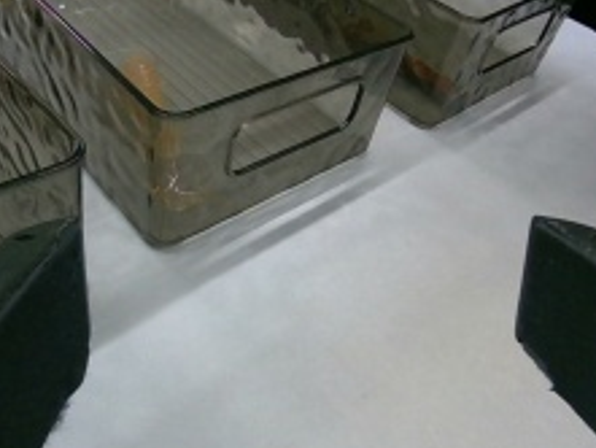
Tell me if the spot at pixel x=47, y=39 is beyond 8 inches from the camera. Yes.
Tell me if the spot at pixel x=564, y=284 is beyond 4.8 inches from the camera. No.
Tell me if the spot at pixel x=163, y=160 is beyond 4 inches from the camera. Yes.
Tell me if the spot at pixel x=268, y=295 is beyond 6 inches from the camera. Yes.
Tell me if the spot at pixel x=424, y=14 is beyond 8 inches from the camera. Yes.
Tell me if the spot at pixel x=570, y=138 is beyond 30 inches from the camera. No.
how far away is the spot at pixel x=47, y=39 from the spot at pixel x=163, y=160
[inches] Leave out the unit. 3.6
Between the spot at pixel x=424, y=14 and the spot at pixel x=564, y=284, how far is it in inches? Leave out the unit. 11.0
